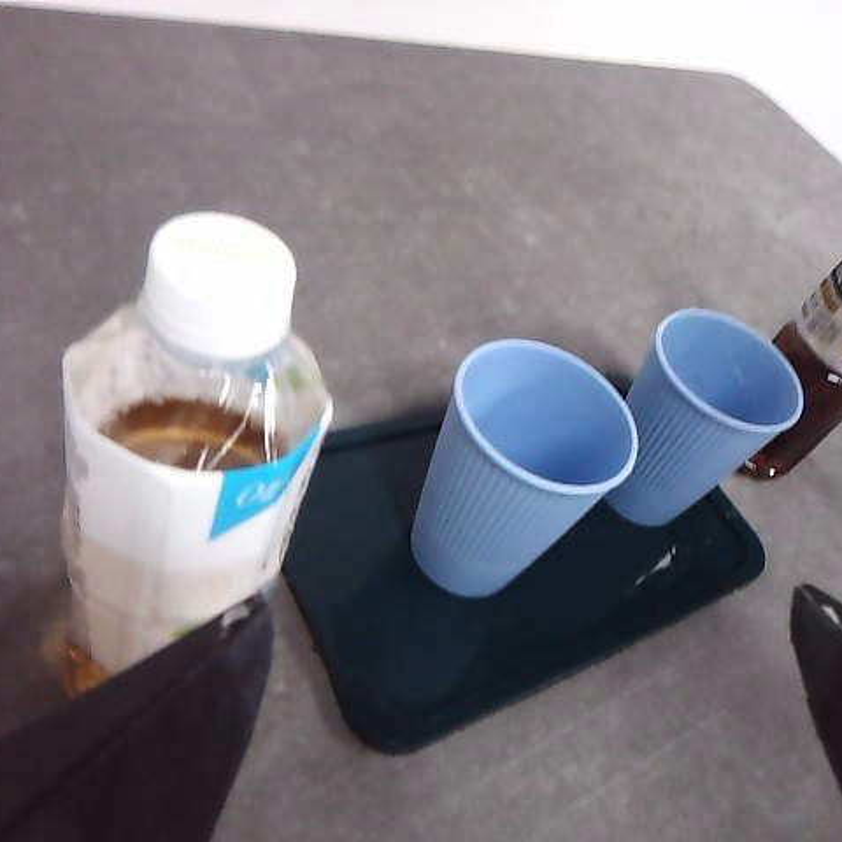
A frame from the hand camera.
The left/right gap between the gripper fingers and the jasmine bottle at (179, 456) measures 0.083 meters left.
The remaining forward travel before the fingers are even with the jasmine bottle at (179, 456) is 0.065 meters.
